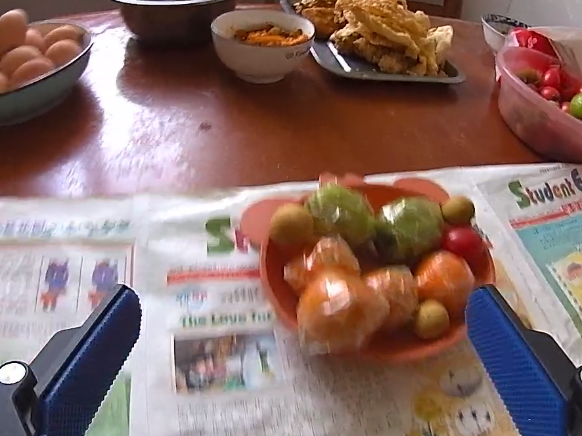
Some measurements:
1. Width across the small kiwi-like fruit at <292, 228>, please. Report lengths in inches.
1.0 in
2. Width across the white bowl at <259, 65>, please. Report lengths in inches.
3.9 in
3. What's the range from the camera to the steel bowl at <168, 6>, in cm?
41.7 cm
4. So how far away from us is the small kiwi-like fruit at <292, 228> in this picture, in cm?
23.7 cm
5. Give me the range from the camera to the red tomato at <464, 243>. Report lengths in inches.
10.0 in
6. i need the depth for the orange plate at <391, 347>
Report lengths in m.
0.210 m
